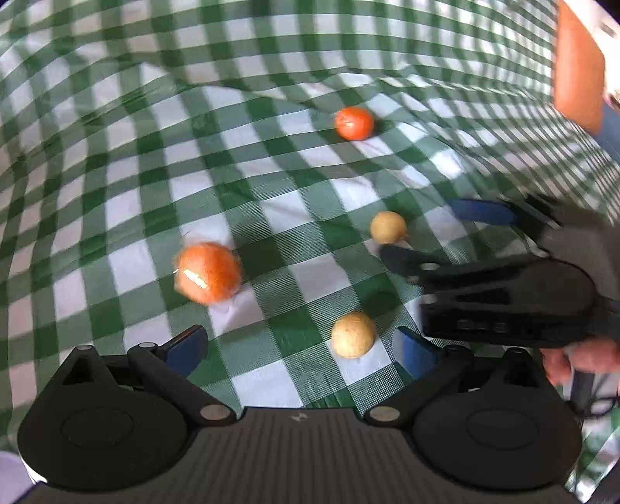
- Quick check: width of the tan round fruit seen at x=353, y=329? (Unit: inches) Round it.
- around 1 inch
